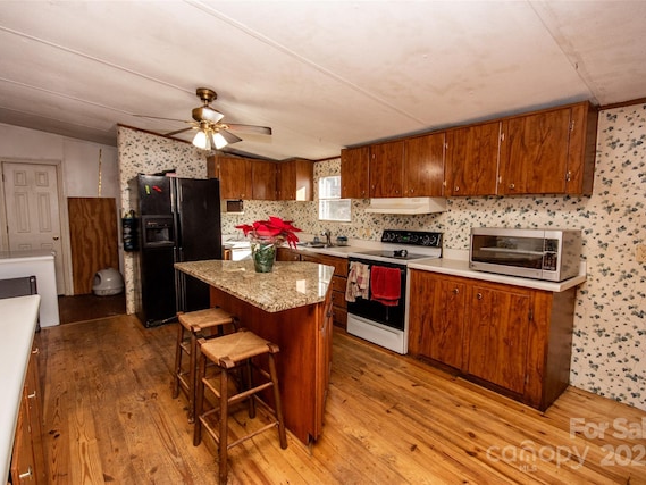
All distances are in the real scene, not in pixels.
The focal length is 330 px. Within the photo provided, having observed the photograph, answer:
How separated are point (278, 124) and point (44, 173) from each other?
13.6 ft

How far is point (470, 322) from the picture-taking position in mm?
2659

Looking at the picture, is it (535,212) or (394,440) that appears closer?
(394,440)

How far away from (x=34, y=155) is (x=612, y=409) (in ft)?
24.0

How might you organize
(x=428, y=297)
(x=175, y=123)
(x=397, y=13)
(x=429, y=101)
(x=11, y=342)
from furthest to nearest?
(x=175, y=123), (x=428, y=297), (x=429, y=101), (x=397, y=13), (x=11, y=342)

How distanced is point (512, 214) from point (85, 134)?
5.70 m

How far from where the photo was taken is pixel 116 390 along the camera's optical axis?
2567 mm

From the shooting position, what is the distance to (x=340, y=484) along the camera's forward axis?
5.58 ft

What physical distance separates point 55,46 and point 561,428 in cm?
425

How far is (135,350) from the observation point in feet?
10.8

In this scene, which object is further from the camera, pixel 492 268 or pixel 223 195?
pixel 223 195

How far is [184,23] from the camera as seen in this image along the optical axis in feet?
5.81

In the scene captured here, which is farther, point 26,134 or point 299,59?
point 26,134

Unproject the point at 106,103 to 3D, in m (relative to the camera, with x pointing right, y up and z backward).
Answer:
(-2.23, 1.43, -3.39)

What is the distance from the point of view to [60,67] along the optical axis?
2.59m

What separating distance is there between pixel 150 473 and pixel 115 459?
0.27m

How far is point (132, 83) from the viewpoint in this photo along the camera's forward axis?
2.76 metres

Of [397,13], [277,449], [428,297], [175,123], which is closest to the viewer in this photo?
[397,13]

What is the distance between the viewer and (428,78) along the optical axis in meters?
2.13

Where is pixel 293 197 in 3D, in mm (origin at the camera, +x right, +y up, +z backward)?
(-449, 697, -5040)

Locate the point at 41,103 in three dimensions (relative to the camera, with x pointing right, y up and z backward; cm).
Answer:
(-305, 150, -357)

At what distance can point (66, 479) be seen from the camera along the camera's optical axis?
1.71 meters

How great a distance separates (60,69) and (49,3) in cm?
108
